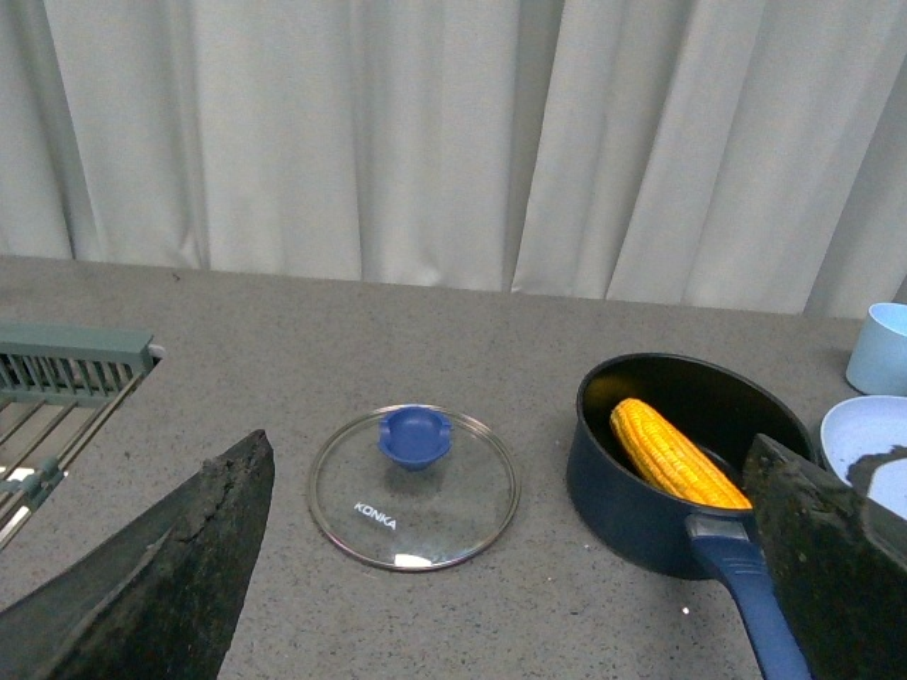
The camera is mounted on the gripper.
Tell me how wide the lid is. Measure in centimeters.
16.9
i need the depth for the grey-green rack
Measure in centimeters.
62.8
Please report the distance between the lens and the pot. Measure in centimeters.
37.2
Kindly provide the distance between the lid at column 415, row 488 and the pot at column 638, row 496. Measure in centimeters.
17.4
